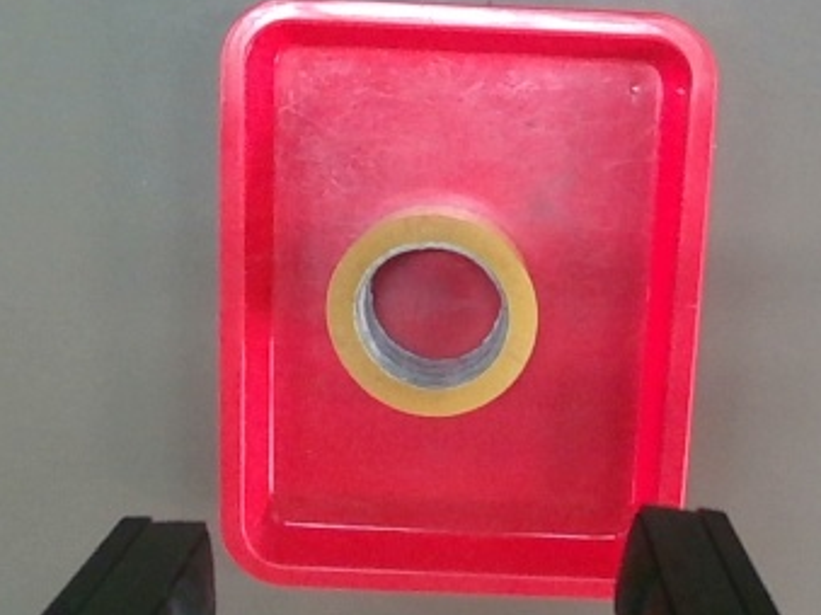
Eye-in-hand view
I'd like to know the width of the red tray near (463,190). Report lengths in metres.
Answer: 0.267 metres
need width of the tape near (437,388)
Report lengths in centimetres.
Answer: 11.3 centimetres
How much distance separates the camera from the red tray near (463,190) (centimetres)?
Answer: 53.9 centimetres
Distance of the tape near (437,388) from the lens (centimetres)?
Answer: 51.0 centimetres
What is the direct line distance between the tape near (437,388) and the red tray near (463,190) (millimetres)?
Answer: 114 millimetres
